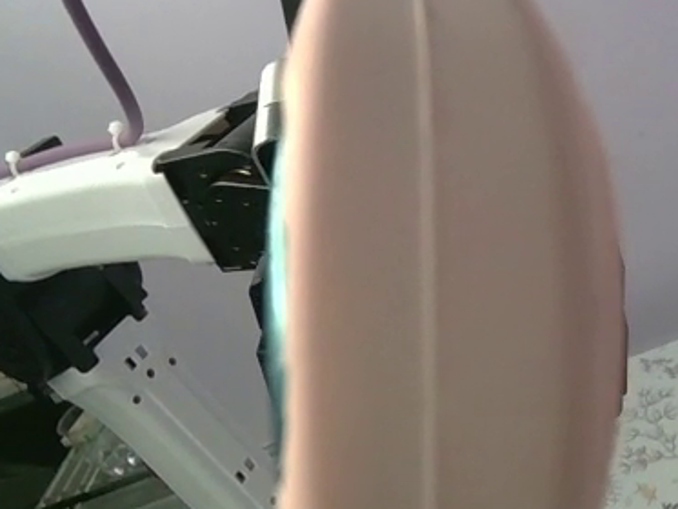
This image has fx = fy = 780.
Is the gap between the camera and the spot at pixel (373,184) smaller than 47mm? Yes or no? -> no
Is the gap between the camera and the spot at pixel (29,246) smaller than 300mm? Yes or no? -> no
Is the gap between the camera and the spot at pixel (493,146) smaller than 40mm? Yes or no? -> no
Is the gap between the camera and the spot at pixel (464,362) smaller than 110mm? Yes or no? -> yes
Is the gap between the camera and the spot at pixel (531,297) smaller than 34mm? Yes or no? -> no
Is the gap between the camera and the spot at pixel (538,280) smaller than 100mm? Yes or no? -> yes
